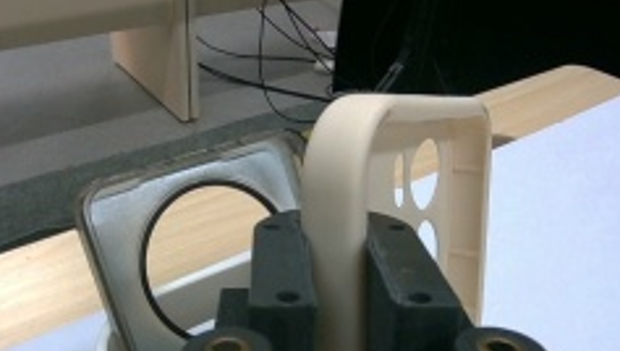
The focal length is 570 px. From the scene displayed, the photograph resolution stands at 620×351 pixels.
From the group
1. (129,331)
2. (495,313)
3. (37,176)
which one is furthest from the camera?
(37,176)

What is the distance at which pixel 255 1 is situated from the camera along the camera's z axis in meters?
1.729

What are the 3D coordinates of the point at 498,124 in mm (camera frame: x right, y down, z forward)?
(176, -47, 547)

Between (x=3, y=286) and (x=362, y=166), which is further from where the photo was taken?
(x=3, y=286)

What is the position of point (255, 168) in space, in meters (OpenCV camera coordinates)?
(-0.019, -0.002, 0.191)

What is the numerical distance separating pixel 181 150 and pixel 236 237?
4.439 ft

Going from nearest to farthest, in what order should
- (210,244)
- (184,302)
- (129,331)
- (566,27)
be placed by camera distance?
1. (129,331)
2. (184,302)
3. (210,244)
4. (566,27)

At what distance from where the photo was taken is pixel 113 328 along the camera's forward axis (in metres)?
0.156

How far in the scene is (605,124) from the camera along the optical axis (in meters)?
0.517

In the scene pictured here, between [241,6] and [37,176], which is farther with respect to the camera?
[241,6]

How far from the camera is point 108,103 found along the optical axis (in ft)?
6.178

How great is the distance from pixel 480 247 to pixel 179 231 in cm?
24.8

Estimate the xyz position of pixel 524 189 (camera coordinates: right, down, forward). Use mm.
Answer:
(155, 11, 421)

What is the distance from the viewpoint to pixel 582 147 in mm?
478

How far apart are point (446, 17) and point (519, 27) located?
198mm

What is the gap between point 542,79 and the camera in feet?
2.112

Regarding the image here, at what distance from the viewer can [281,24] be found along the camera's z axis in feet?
6.983

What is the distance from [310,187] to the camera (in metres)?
0.102

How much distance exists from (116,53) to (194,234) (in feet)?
6.253

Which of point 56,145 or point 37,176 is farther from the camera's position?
point 56,145

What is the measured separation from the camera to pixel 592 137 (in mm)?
497

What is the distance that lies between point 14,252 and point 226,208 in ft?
0.469

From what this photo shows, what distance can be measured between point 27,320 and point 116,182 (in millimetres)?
191
